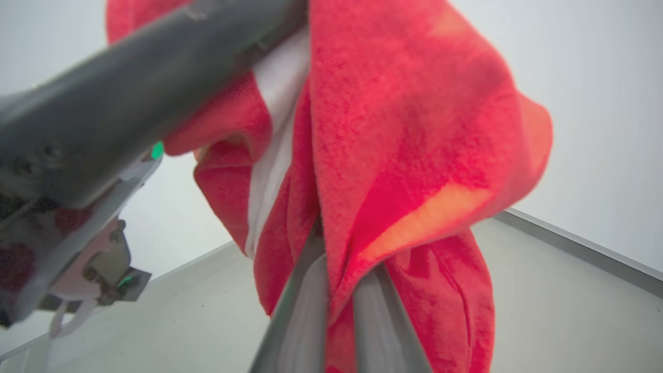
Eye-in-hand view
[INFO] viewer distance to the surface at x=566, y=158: 55.6 cm
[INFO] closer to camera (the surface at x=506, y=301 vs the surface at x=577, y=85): The surface at x=577, y=85
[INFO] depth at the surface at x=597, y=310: 53.5 cm
